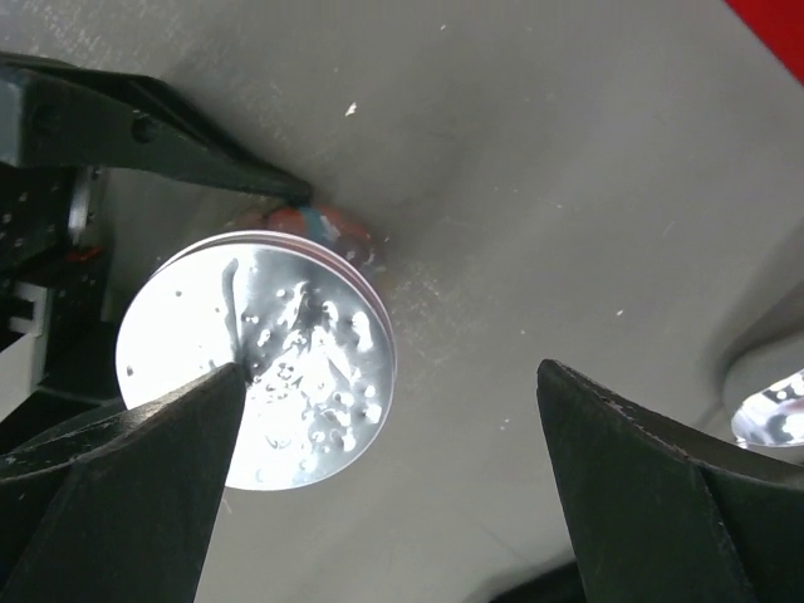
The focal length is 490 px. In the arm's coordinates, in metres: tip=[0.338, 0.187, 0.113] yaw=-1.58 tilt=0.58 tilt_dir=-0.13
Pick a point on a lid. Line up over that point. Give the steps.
Lid: at (258, 364)
Spot straight below the gripper: (389, 371)
Offset right in the picture: about -0.040 m
Offset up in the picture: about 0.003 m
Picture right, in the arm's axes = (cos(yaw), sin(yaw)) = (cos(-1.58), sin(-1.58)) = (-0.009, -1.000)
Picture up, in the arm's axes = (-sin(yaw), cos(yaw)) = (1.000, -0.009)
Move = offset right * picture right + offset up * picture up = -0.040 * (-0.009, -1.000) + 0.003 * (1.000, -0.009) = (0.003, 0.040) m
Target = tip + move = (0.338, 0.187) + (0.003, 0.040) = (0.341, 0.227) m
Distance to move = sqrt(0.003^2 + 0.040^2) = 0.040 m
Lined up before the move (within 0.02 m)? 0.040 >= 0.02, so no
